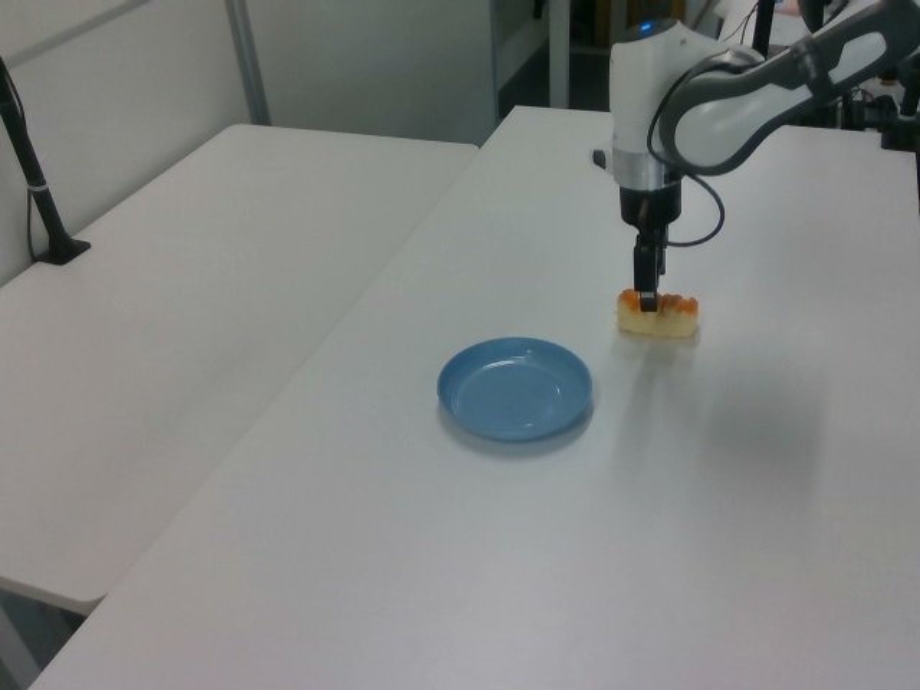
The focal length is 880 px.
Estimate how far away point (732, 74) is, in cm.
91.3
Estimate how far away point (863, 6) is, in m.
0.82
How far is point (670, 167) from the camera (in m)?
1.03
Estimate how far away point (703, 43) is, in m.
0.96
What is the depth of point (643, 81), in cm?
97.2
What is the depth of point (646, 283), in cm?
109.2
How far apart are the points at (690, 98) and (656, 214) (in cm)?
20.0
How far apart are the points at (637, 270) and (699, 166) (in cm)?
19.4
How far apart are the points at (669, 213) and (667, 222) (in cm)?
1.1
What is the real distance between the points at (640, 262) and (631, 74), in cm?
22.6
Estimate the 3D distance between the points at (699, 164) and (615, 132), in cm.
15.4
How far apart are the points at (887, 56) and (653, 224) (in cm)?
32.9
